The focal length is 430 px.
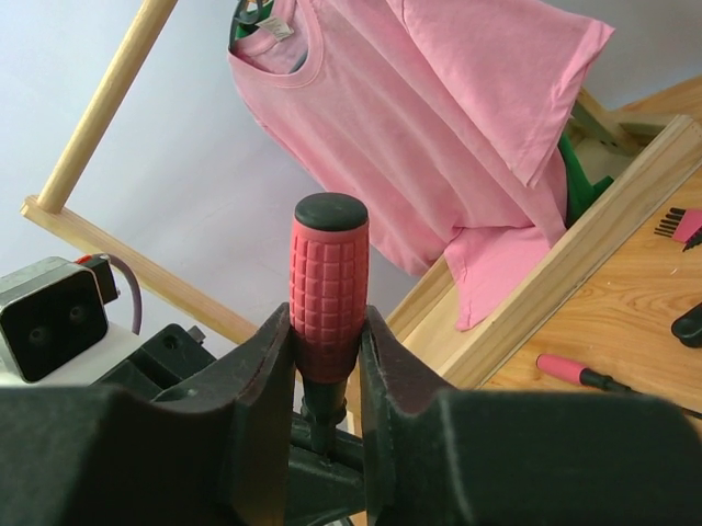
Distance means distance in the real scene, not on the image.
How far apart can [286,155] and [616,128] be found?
0.502 meters

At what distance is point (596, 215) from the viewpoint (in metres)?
0.459

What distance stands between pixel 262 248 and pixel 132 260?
0.228 metres

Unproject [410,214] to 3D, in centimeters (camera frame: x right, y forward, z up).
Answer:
(9.9, 67.7, 7.3)

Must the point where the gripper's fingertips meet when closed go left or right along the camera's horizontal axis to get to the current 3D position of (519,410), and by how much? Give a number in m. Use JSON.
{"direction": "right", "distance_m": 0.020}

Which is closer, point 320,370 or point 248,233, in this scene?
point 320,370

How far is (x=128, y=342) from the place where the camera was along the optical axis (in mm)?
204

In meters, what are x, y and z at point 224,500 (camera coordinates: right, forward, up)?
(-0.019, 0.065, -0.037)

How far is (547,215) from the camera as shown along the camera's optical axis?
48.0 centimetres

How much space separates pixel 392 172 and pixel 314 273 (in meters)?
0.513

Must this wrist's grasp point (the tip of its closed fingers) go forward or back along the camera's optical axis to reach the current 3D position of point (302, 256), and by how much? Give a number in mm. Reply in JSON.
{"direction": "back", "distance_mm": 43}

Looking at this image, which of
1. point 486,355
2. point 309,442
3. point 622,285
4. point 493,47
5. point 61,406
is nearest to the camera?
point 61,406

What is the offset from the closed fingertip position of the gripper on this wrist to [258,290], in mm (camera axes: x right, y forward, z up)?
(-151, 602, -35)

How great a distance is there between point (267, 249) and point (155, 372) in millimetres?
574

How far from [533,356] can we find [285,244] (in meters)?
0.447

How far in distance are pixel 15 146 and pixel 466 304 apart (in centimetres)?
77.5

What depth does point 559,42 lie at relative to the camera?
1.187 ft

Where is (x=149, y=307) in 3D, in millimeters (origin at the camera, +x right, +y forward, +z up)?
(-351, 751, -83)

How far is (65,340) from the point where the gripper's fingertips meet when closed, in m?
0.127

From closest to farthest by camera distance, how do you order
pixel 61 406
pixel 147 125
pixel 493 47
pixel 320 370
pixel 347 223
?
1. pixel 61 406
2. pixel 347 223
3. pixel 320 370
4. pixel 493 47
5. pixel 147 125

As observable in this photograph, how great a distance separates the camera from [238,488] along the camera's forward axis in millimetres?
66

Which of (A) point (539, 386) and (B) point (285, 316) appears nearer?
(B) point (285, 316)

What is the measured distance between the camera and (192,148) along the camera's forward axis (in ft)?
2.351

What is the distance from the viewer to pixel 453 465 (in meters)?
0.036

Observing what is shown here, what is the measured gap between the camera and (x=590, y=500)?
0.029 meters

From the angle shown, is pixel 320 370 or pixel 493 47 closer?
pixel 320 370

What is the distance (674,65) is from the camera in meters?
0.548
